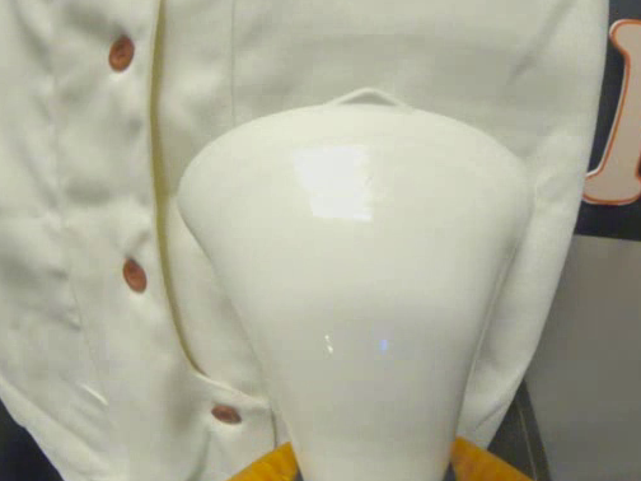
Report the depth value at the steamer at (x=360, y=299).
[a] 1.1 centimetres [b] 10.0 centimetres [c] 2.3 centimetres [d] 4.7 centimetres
b

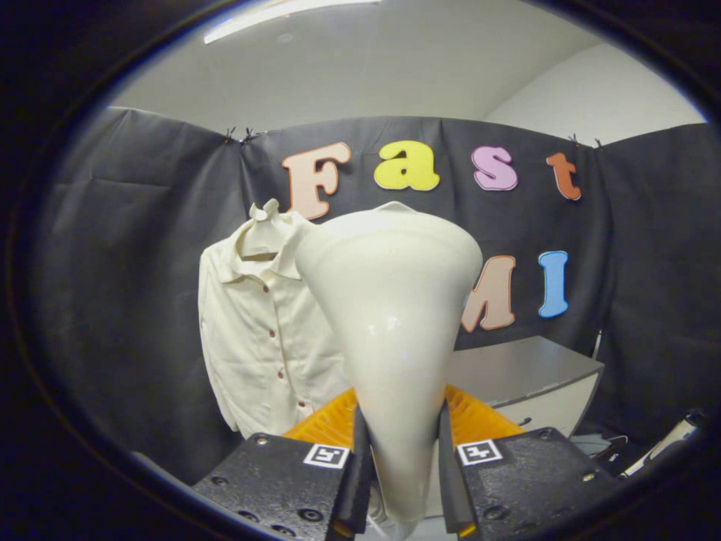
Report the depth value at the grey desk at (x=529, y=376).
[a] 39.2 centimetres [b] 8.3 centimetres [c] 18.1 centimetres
a

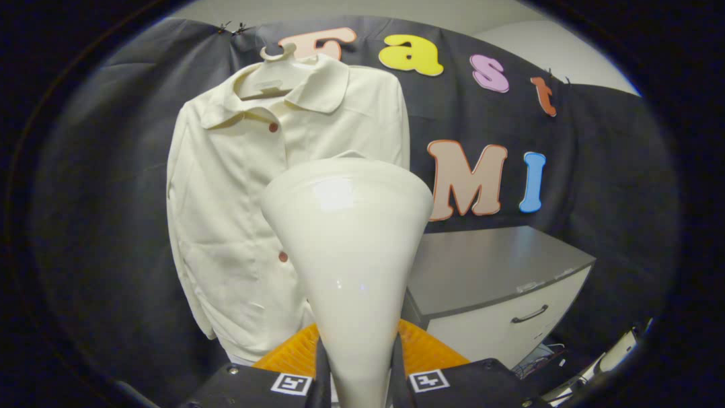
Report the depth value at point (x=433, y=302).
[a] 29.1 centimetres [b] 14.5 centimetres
a

